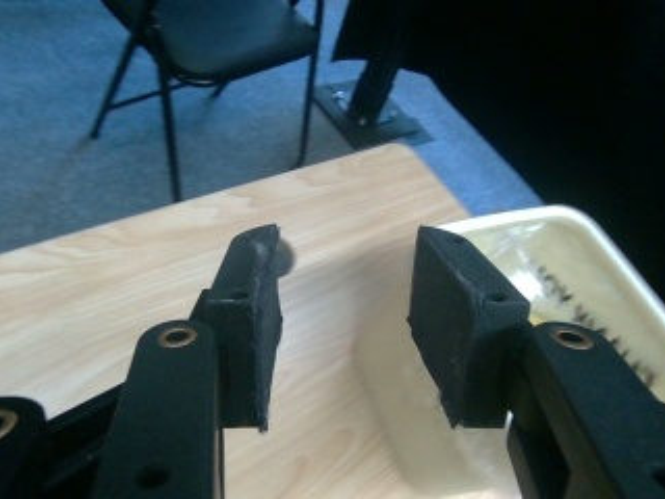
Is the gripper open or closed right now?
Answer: It's open.
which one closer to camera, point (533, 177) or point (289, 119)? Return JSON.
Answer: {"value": "point (533, 177)"}
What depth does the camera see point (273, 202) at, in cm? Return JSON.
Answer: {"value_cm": 45.4}
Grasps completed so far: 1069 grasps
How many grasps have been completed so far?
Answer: 1069 grasps
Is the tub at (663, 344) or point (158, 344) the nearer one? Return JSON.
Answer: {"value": "point (158, 344)"}
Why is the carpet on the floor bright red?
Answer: The carpet isn't red; it's blue.
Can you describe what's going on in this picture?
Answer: A black two-fingered gripper is held over a light wood-grain table, with a cream-coloured plastic container on the right. Beyond the table there is a black chair on a blue carpet, and a dark area fills the upper right.
